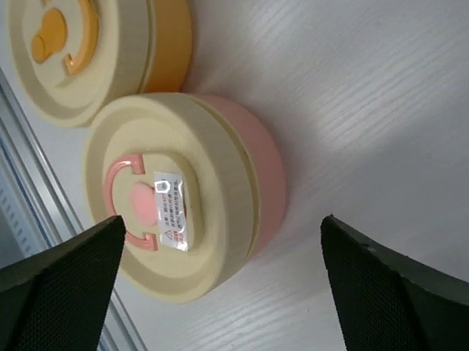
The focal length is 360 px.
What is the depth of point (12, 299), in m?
0.07
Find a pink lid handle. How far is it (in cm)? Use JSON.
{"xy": [133, 161], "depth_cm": 19.1}
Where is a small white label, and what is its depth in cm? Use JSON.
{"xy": [169, 184], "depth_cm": 17.9}
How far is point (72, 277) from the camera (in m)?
0.09
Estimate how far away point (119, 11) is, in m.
0.19
